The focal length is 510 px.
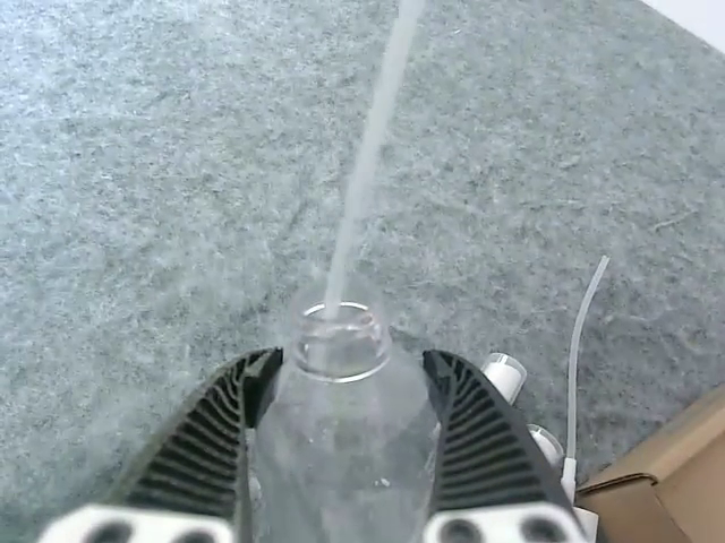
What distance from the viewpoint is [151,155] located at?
0.264 m

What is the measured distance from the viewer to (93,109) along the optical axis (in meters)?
0.276

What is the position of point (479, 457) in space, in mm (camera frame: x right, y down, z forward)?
(19, 33, 92)

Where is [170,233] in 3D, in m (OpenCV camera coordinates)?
(-0.097, -0.019, 0.245)

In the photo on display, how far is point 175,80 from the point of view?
292mm

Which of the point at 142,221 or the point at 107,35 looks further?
the point at 107,35

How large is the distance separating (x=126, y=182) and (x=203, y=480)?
0.690 feet

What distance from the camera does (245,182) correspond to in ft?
0.860

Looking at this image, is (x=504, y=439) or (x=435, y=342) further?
(x=435, y=342)

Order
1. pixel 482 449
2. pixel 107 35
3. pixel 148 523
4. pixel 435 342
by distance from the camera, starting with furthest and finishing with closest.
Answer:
1. pixel 107 35
2. pixel 435 342
3. pixel 482 449
4. pixel 148 523

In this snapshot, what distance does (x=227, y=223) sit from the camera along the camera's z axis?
0.251 metres

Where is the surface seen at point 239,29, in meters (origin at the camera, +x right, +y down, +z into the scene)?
(-0.084, -0.153, 0.322)

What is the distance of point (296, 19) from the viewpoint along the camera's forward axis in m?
0.332

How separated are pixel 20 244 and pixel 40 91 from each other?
0.098 m

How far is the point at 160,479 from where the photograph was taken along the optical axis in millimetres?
83

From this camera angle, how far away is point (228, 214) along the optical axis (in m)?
0.253

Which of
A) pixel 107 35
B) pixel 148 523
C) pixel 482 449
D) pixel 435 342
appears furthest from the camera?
pixel 107 35

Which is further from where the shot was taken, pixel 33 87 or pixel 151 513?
pixel 33 87

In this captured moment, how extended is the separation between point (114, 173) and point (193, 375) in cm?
11.6

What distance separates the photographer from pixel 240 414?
103 mm

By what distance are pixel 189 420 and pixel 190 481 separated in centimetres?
1.4

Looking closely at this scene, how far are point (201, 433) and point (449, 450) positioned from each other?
0.151 feet

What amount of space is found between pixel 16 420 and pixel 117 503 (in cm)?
16.2
